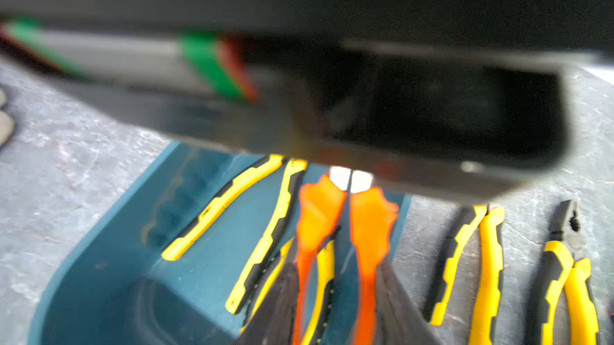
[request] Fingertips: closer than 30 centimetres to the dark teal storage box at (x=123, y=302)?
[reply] yep
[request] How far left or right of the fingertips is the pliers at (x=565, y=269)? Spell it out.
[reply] twenty-one centimetres to the right
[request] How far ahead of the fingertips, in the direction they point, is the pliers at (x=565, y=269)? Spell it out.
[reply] eight centimetres
